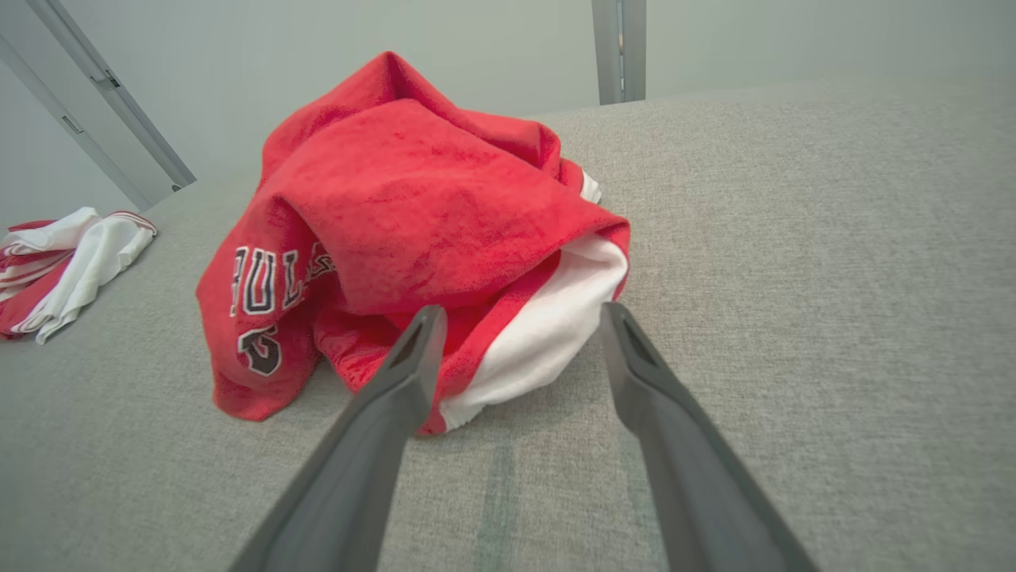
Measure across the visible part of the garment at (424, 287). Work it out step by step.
Real size ≈ 12.6 cm
Edges: (249, 204), (571, 358)
Size in pixels = √((571 − 249)² + (358 − 204)²) = 357 px
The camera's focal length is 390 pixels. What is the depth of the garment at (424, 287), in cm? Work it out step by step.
Distance from the camera = focal length × real size / size in pixels = 390 × 12.6 / 357 = 13.8 cm
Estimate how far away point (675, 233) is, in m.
0.20
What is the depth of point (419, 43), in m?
0.63
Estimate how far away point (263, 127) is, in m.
0.80
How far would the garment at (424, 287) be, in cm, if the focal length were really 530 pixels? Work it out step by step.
Distance from the camera = focal length × real size / size in pixels = 530 × 12.6 / 357 = 18.7 cm
